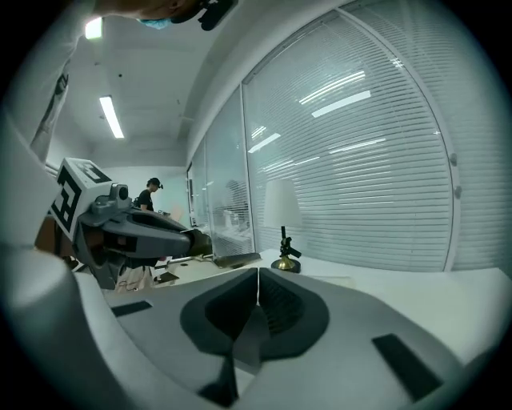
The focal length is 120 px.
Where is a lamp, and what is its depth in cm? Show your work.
Position in the image: (282, 205)
Edge pixels: (265, 226), (300, 226)
Apparent size = 300 - 265 = 35 px
Real size ≈ 12.8 cm
Distance from the camera = focal length · real size / apparent size = 120 · 12.8 / 35 = 43.9 cm
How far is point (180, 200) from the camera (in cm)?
325.8
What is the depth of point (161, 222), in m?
0.15
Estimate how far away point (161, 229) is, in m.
0.12
